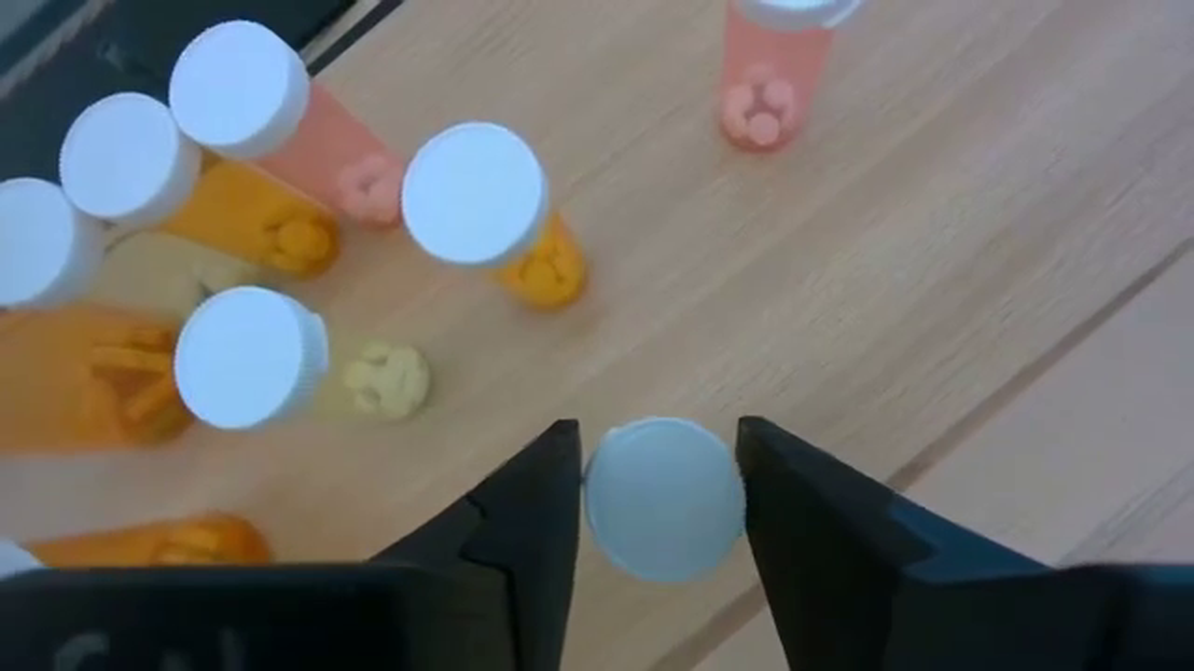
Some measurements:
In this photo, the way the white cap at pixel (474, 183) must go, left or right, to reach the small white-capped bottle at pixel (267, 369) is left.
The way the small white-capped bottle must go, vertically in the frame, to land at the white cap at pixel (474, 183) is up.
